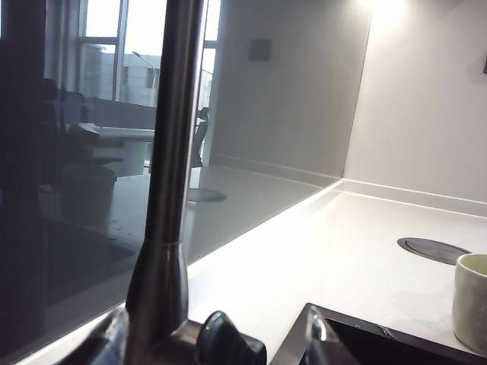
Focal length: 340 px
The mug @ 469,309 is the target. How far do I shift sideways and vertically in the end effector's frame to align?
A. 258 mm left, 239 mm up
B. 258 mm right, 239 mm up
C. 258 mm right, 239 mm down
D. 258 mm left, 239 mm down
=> C. 258 mm right, 239 mm down
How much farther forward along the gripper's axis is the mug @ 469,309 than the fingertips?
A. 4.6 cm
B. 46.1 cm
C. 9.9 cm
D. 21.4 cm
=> D. 21.4 cm
